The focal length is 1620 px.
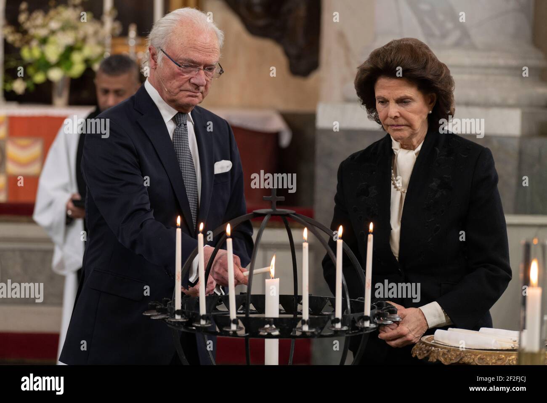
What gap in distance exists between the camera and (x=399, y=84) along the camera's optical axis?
527 cm

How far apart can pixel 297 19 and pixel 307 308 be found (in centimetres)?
1282

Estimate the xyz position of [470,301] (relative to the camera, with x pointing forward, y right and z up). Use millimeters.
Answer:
(5020, 609, -310)

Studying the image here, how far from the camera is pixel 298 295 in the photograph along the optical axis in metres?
4.85

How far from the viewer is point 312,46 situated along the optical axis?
16609 millimetres

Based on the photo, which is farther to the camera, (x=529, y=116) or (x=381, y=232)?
(x=529, y=116)

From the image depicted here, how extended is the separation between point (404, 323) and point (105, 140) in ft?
3.80

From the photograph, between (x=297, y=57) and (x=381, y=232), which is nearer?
(x=381, y=232)

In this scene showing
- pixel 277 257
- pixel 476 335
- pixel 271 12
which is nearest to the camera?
pixel 476 335

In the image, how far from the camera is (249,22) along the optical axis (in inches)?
664

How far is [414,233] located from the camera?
17.3 feet

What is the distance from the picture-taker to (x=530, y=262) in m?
2.88

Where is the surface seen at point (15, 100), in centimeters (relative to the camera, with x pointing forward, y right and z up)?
(1656, -263, 103)

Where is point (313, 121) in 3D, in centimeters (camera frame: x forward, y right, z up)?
(1628, 40, 81)

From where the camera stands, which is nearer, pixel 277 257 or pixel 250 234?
pixel 250 234

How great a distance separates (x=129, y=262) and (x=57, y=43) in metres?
9.80

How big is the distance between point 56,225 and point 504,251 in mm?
5218

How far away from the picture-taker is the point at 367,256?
3.83 meters

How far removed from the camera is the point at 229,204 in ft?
19.1

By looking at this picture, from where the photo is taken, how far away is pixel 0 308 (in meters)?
11.1

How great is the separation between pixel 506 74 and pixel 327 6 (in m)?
1.76

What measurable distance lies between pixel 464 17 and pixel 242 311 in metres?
5.13

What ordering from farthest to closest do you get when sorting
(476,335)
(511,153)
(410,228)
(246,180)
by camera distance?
(246,180)
(511,153)
(410,228)
(476,335)
